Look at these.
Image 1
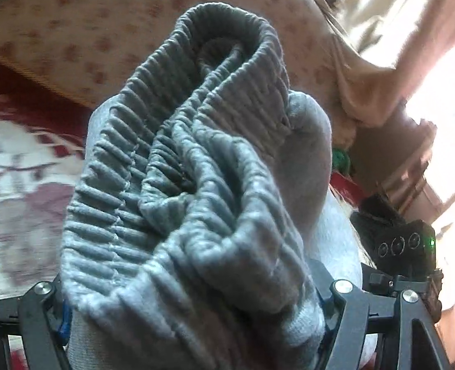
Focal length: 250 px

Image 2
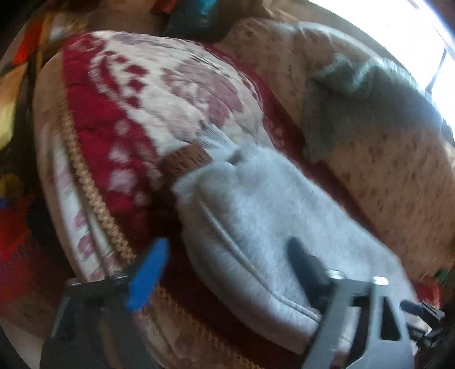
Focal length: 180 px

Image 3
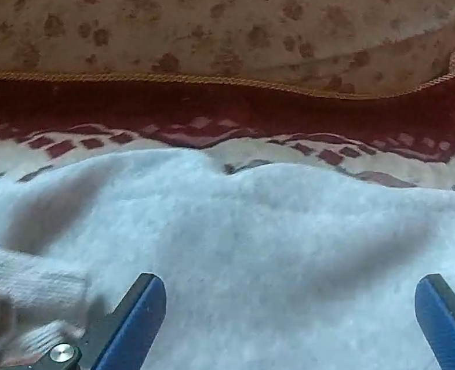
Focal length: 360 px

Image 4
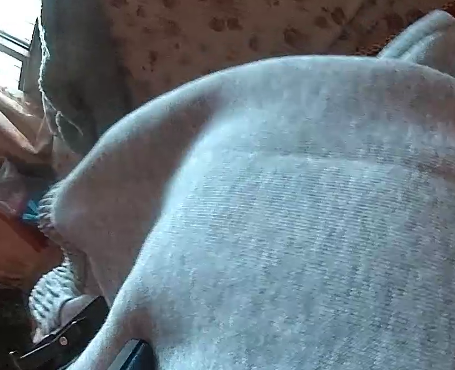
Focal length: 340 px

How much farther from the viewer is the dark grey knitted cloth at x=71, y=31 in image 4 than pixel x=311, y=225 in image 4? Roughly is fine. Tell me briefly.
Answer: Around 53 cm, I think.
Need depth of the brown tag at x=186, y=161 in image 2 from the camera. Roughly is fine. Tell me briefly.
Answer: I'd estimate 15 cm.
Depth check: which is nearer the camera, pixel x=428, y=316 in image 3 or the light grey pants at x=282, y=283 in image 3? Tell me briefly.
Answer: The nearer one is pixel x=428, y=316 in image 3.
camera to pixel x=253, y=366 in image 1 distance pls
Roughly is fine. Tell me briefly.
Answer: 7 cm from the camera.
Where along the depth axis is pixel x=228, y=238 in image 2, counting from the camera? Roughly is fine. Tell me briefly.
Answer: The camera is 11 cm from pixel x=228, y=238 in image 2.
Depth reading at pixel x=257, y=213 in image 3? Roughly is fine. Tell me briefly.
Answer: Around 19 cm.
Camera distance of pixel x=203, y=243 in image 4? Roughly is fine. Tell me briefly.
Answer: I'd estimate 10 cm.
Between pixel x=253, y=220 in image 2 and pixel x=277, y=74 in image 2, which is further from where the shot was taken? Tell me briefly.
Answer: I'd go with pixel x=277, y=74 in image 2.
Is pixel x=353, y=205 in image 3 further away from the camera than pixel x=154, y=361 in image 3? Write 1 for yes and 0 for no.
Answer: 1
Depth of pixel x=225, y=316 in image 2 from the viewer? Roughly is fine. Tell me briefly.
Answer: Looks like 13 cm.
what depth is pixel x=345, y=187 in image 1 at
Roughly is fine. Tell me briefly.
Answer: The camera is 80 cm from pixel x=345, y=187 in image 1.
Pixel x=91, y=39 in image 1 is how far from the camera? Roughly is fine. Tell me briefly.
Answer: 32 cm, roughly.
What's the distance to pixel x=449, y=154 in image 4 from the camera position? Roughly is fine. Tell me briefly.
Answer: Pixel x=449, y=154 in image 4 sits about 7 cm away.
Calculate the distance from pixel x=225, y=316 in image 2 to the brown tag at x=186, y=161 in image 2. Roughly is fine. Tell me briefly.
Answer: Around 14 cm, point to point.
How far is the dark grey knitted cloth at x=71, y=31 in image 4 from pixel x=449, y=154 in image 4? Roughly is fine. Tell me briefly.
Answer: That's roughly 74 cm.
